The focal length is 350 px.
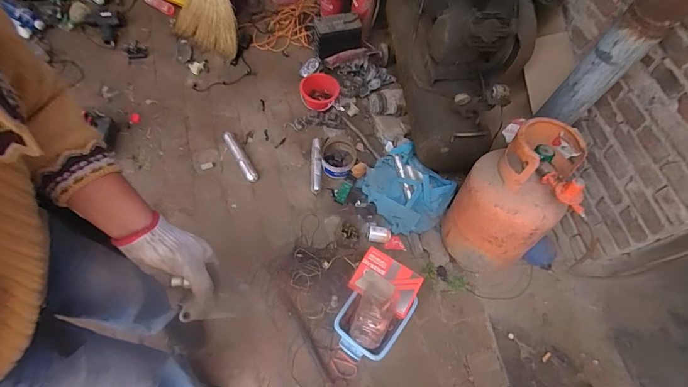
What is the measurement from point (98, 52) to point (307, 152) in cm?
111.9

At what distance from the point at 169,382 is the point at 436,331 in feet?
2.95

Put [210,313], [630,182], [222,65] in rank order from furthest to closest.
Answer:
[222,65] > [630,182] > [210,313]

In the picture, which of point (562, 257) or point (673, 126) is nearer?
point (673, 126)

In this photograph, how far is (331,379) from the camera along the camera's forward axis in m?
1.19

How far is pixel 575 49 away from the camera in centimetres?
129.2

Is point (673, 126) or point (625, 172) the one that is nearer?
point (673, 126)

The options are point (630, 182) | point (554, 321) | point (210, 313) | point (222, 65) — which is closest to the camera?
point (210, 313)

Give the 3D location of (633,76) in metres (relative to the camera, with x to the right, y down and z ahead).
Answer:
(0.892, -0.359, 1.092)

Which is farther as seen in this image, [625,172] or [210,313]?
[625,172]

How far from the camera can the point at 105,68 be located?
64.93 inches

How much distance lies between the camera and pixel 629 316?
127.7cm

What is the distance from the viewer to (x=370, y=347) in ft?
3.65

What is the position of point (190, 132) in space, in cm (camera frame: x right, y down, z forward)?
(-67.6, -27.1, 156.5)

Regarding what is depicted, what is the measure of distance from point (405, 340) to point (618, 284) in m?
0.81

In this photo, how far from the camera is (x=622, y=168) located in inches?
46.04

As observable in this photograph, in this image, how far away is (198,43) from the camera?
5.710 ft

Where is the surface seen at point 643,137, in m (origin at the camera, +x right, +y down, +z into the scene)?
(0.927, -0.174, 1.097)

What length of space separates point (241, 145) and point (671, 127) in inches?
58.98

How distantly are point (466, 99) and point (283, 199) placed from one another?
0.80 metres

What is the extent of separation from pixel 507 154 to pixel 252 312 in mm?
1013

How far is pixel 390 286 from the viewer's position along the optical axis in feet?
3.81

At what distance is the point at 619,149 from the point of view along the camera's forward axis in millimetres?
1176
